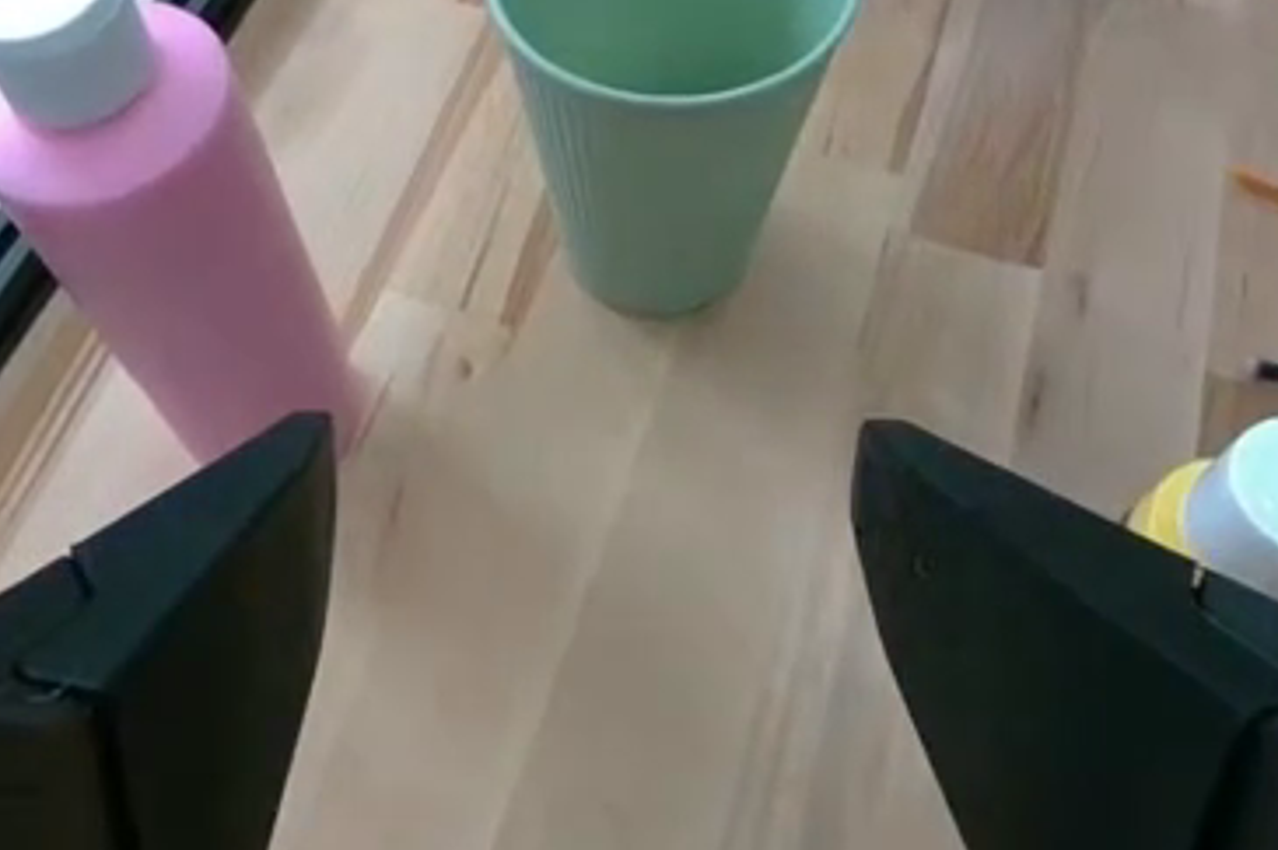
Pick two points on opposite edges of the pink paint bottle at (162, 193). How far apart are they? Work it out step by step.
True size: about 4.7 cm
Opposite edges: (32, 247), (266, 151)
Apparent size = sqrt((266 - 32)^2 + (247 - 151)^2) = 253 px
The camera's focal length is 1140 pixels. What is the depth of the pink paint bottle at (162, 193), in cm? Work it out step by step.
Depth = focal length * true size / apparent size = 1140 * 4.7 / 253 = 21.2 cm
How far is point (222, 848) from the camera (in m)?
0.08
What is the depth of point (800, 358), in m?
0.32
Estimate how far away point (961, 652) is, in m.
0.09
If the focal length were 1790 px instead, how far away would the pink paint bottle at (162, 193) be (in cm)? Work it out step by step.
Depth = focal length * true size / apparent size = 1790 * 4.7 / 253 = 33.3 cm
